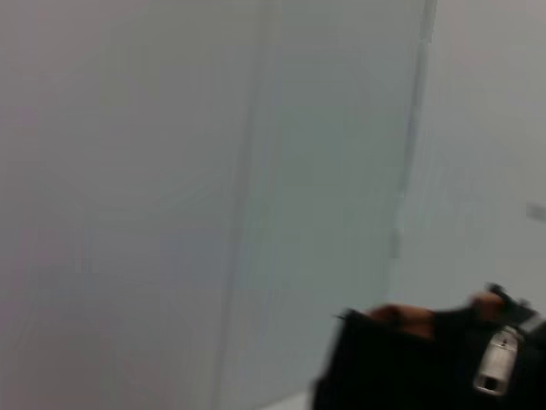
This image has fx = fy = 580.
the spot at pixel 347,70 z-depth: 74.8 centimetres.
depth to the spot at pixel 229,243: 59.8 centimetres.
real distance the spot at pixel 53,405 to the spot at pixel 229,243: 22.3 centimetres.
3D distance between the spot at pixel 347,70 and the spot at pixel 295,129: 13.3 centimetres.
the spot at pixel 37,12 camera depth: 41.4 centimetres.
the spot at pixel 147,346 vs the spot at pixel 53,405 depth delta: 6.9 centimetres.
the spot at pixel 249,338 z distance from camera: 64.0 centimetres.
